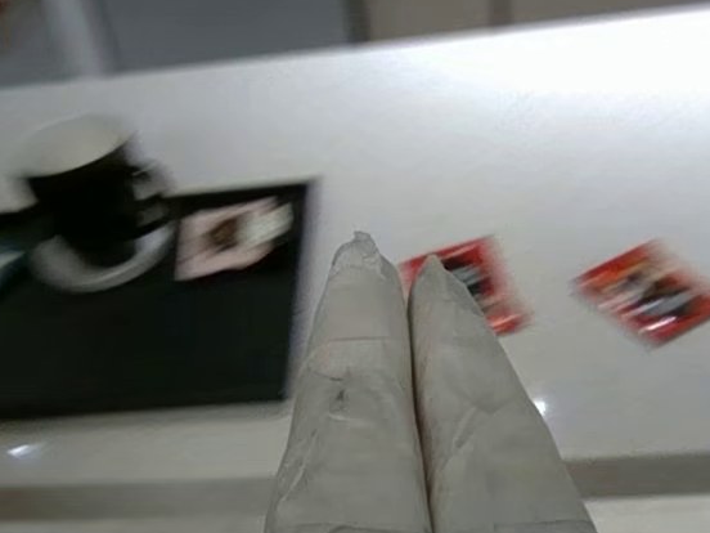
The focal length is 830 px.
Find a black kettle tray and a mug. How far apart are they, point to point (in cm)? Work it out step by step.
Black kettle tray: pixel (149, 344), depth ≈ 58.1 cm
Mug: pixel (98, 189), depth ≈ 59.5 cm
Gap in the image plane ≈ 11.8 cm
Depth gap = 59.5 − 58.1 = 1.4 cm
Straight-line distance = √(gap in the image plane² + depth gap²) = √(11.8² + 1.4²) = 11.9 cm
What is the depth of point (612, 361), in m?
0.509
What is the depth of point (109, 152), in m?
0.587
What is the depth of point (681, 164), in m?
0.657
